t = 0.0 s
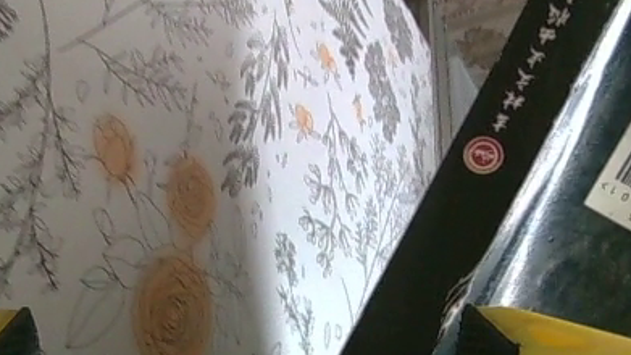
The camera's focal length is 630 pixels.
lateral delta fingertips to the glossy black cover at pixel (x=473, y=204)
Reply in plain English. 34 millimetres to the right.
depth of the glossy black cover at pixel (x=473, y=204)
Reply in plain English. The camera is 94 millimetres from the glossy black cover at pixel (x=473, y=204).
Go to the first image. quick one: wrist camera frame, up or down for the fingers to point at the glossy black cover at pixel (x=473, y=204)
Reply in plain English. The answer is up.
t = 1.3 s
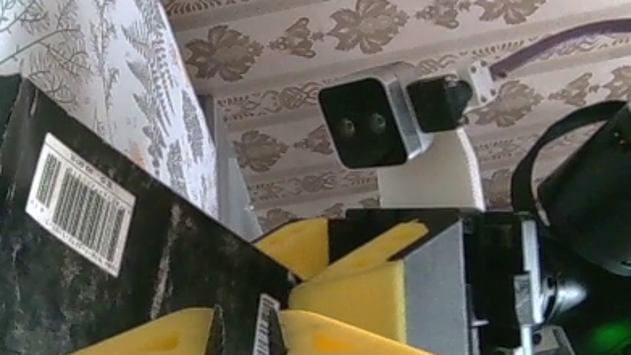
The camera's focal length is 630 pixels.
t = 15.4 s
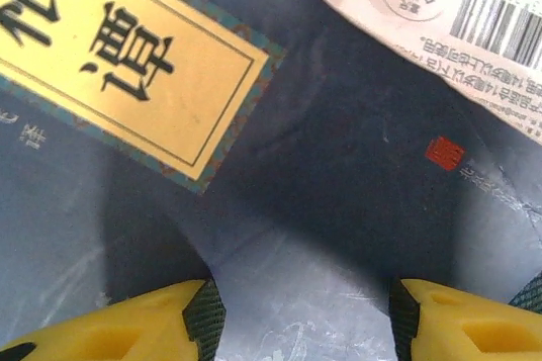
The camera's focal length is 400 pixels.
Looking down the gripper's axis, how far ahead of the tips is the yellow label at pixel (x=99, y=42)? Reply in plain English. Close to 15 millimetres.
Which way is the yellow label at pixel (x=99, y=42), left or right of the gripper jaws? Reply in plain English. Should be left.
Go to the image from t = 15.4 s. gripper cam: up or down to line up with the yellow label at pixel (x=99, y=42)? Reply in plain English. Up, in the camera frame.
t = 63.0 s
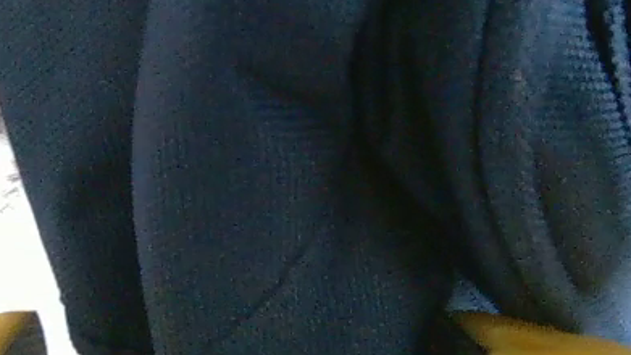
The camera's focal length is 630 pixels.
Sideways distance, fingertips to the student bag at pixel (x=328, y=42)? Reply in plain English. It comes to 9 millimetres to the right.
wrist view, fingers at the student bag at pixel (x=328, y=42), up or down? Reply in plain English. Looks like up.
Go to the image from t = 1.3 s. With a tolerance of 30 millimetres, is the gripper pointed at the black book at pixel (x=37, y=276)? no
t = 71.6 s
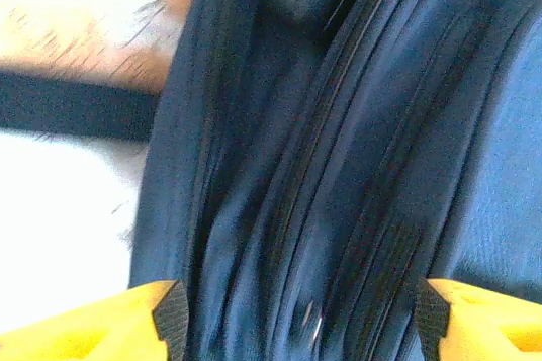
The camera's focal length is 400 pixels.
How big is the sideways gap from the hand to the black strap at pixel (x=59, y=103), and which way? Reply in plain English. Estimate: 89 millimetres to the left.
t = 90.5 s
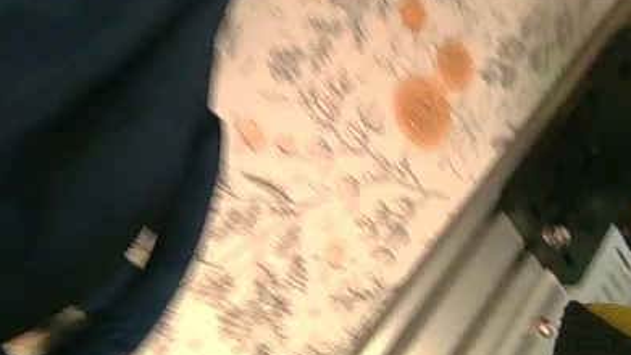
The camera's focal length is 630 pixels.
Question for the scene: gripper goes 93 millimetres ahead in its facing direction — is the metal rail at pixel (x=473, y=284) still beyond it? yes
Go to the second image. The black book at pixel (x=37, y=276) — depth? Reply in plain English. Its depth is about 159 millimetres.
